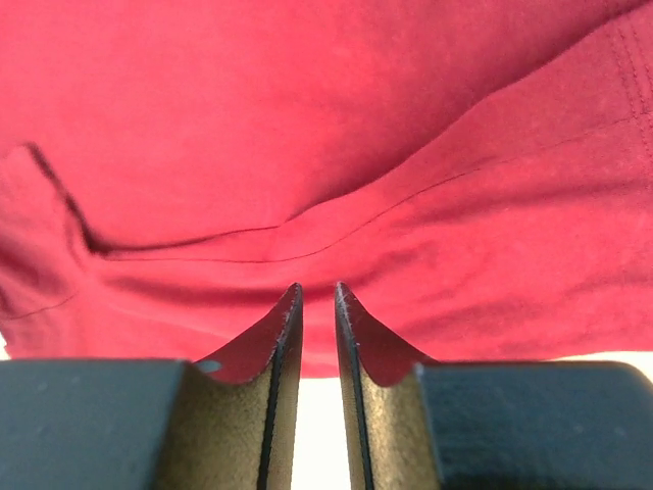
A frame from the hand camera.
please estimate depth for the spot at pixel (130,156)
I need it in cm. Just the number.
26.9
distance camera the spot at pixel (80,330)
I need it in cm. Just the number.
37.0
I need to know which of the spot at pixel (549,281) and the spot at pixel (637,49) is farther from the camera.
spot at pixel (549,281)
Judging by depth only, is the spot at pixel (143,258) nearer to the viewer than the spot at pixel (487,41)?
No
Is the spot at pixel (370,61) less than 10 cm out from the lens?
No
